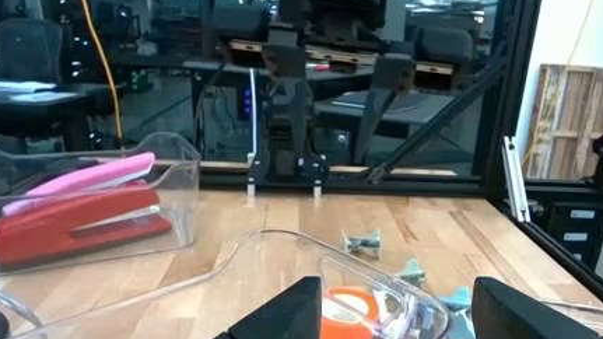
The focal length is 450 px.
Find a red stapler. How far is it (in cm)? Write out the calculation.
Position in the image: (74, 226)
Edge pixels: (70, 199), (82, 251)
Size in pixels = √((82 − 70)² + (251 − 199)²) = 53 px
Actual size ≈ 5.7 cm
Depth = focal length × actual size / size in pixels = 450 × 5.7 / 53 = 48.4 cm
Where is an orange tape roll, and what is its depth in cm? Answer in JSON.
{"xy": [344, 331], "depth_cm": 38.4}
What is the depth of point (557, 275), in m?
0.56
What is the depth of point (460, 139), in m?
0.81
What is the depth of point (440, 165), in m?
0.83
